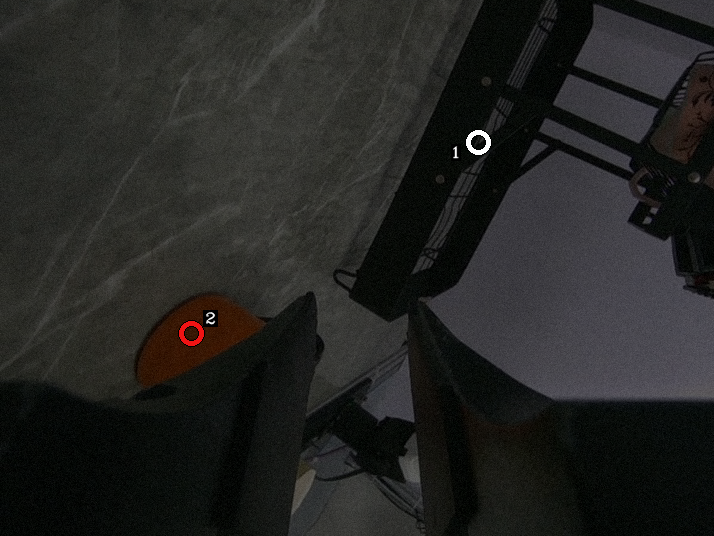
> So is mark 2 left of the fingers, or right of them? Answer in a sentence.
With the gripper as reference, mark 2 sits to the left.
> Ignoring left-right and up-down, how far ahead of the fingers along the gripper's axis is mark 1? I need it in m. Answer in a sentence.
In the gripper's forward direction, the gap from the tips to mark 1 measures 0.289 m.
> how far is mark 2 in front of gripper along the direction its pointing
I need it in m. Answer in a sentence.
The fingertips would draw level with mark 2 after a forward move of 0.065 m.
